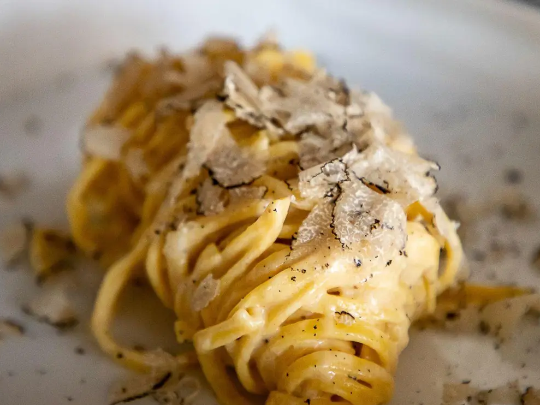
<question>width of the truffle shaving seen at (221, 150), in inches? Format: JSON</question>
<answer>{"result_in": 0.8}</answer>
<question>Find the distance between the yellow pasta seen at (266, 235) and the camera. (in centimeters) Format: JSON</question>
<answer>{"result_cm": 26.1}</answer>
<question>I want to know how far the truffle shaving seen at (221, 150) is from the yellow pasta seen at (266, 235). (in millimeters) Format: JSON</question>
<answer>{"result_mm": 28}</answer>
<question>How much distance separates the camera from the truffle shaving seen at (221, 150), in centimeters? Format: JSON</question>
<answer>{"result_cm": 27.7}</answer>
